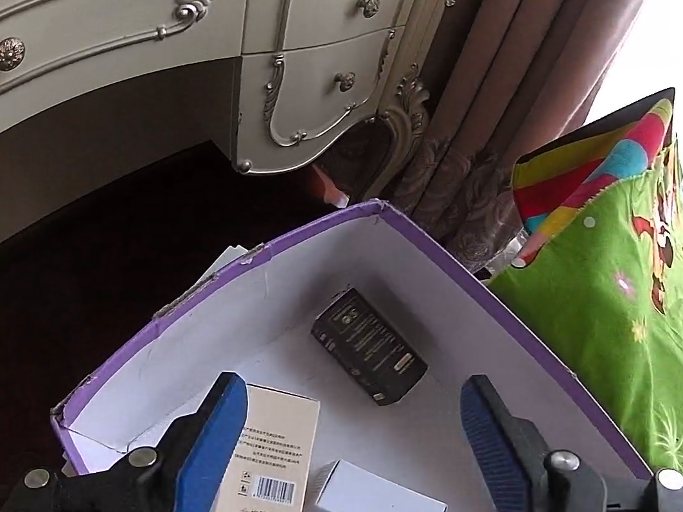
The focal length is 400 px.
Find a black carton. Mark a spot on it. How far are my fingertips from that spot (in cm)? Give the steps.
Where the fingertips would meet: pixel (350, 377), depth ≈ 13.1 cm
Black carton: pixel (369, 348), depth ≈ 28.7 cm
Ahead = object depth − fingertip depth = 28.7 − 13.1 = 15.6 cm
Right of the fingertips ≈ 1.3 cm
Down from the fingertips ≈ 2.0 cm
Total distance = √(ahead² + right² + down²) = √(15.6² + 1.3² + 2.0²) = 15.8 cm
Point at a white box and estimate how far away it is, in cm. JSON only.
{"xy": [381, 502], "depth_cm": 22.3}
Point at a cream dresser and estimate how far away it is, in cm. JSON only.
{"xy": [102, 42], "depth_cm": 24.3}
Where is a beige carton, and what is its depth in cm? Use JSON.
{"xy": [266, 467], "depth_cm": 21.2}
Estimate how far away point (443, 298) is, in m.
0.266
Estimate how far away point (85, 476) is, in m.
0.063
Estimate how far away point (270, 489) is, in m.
0.205
